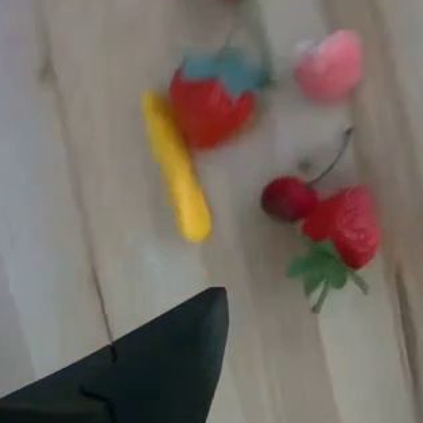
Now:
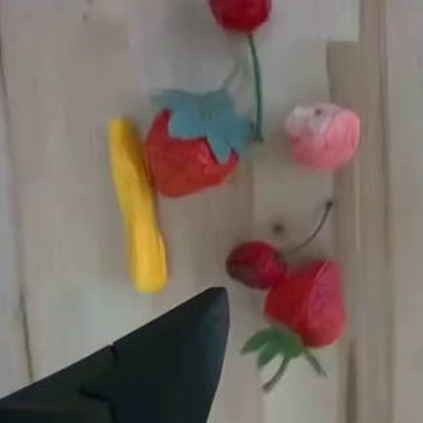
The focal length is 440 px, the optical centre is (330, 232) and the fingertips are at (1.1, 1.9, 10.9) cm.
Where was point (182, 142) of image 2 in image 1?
[196, 85]
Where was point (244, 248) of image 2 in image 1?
[273, 184]
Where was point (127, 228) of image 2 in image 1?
[169, 185]
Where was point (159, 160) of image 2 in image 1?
[183, 108]
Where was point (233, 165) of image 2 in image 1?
[249, 104]
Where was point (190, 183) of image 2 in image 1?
[214, 129]
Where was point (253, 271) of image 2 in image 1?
[286, 203]
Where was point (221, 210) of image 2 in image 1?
[251, 159]
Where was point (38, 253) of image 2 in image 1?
[100, 223]
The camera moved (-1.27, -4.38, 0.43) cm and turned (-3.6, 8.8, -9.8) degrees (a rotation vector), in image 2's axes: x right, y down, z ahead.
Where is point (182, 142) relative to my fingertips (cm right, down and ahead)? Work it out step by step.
Match in image 1: (196, 85)
Lens distortion: small
Without the rotation = (196, 85) rotated by (3.6, -8.8, 9.8) degrees = (146, 15)
Disparity in y = 15 - 142 = -127 px
Pixels from centre = 15 - 232 = -217 px
Depth = (focal length * move down - pixels from centre * move ahead) / disparity = (440 * (-4.38) - (-217) * 0.43) / (-127) = (-1927.2 - (-93.31)) / (-127) = -1833.89 / (-127) = 14.4 cm
Right of the camera = (x - centre x) * depth / focal length = (182 - 330) * 14.4 / 440 = -4.8 cm
Down from the camera = (y - centre y) * depth / focal length = (142 - 232) * 14.4 / 440 = -2.9 cm
Offset = (right, down, depth) - fingertips = (-4.8, -2.9, 14.4) - (1.1, 1.9, 10.9) = (-5.9, -4.8, 3.5) cm
Between the fingers? no
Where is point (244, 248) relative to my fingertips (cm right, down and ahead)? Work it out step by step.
Match in image 1: (273, 184)
Lens distortion: small
Without the rotation = (273, 184) rotated by (3.6, -8.8, 9.8) degrees = (214, 139)
Disparity in y = 139 - 248 = -109 px
Pixels from centre = 139 - 232 = -93 px
Depth = (focal length * move down - pixels from centre * move ahead) / disparity = (440 * (-4.38) - (-93) * 0.43) / (-109) = (-1927.2 - (-39.99)) / (-109) = -1887.21 / (-109) = 17.3 cm
Right of the camera = (x - centre x) * depth / focal length = (244 - 330) * 17.3 / 440 = -3.4 cm
Down from the camera = (y - centre y) * depth / focal length = (248 - 232) * 17.3 / 440 = 0.6 cm
Offset = (right, down, depth) - fingertips = (-3.4, 0.6, 17.3) - (1.1, 1.9, 10.9) = (-4.5, -1.3, 6.4) cm
Between the fingers? no
